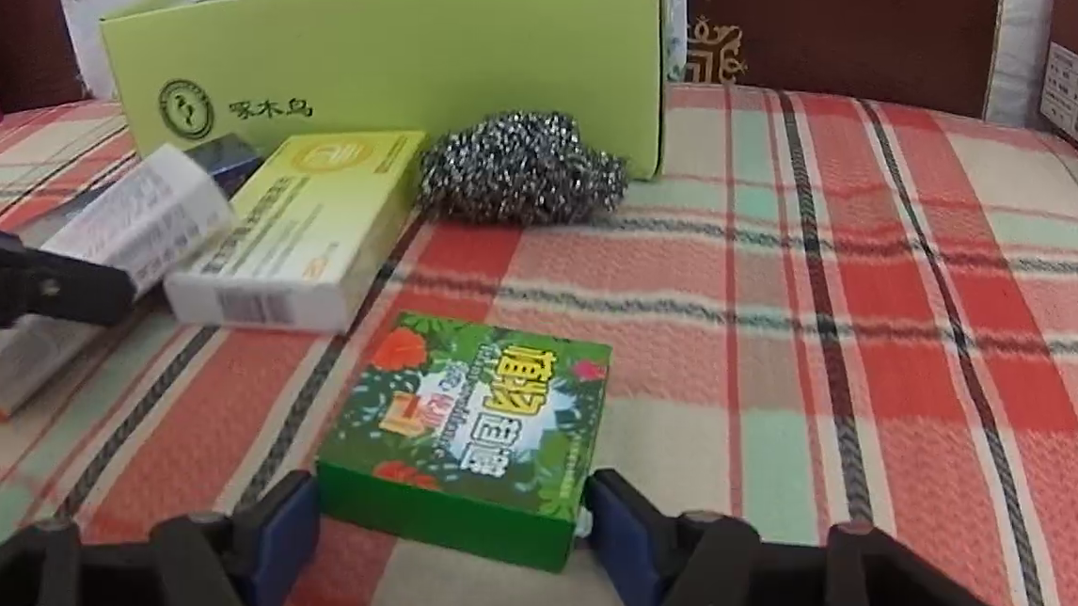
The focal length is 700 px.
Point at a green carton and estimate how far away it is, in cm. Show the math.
Position in the image: (460, 438)
Opposite edges: (343, 406), (590, 461)
Span in pixels = √((590 − 343)² + (461 − 406)²) = 253 px
Real span ≈ 5.3 cm
Distance = focal length × real span / span in pixels = 700 × 5.3 / 253 = 14.7 cm
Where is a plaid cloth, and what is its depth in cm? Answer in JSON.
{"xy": [905, 320], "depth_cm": 20.3}
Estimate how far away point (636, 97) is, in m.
0.262
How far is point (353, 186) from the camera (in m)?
0.263
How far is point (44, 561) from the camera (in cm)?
7.6
